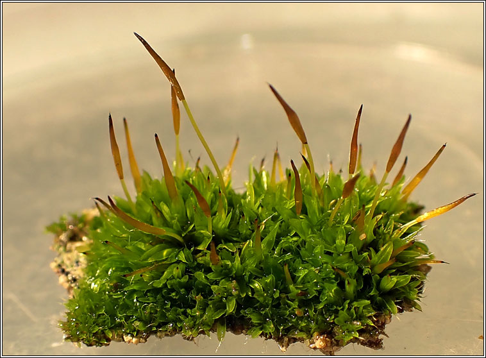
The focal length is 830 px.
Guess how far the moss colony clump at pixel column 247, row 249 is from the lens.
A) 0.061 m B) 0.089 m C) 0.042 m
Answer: C
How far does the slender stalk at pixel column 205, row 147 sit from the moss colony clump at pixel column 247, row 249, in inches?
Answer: 0.2 in
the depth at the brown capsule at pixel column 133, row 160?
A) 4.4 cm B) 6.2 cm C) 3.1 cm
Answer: A
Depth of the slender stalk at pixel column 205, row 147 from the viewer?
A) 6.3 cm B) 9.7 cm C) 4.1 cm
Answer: C
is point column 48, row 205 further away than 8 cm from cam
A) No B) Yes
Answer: A
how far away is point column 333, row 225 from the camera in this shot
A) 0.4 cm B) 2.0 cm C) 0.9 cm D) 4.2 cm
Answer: D
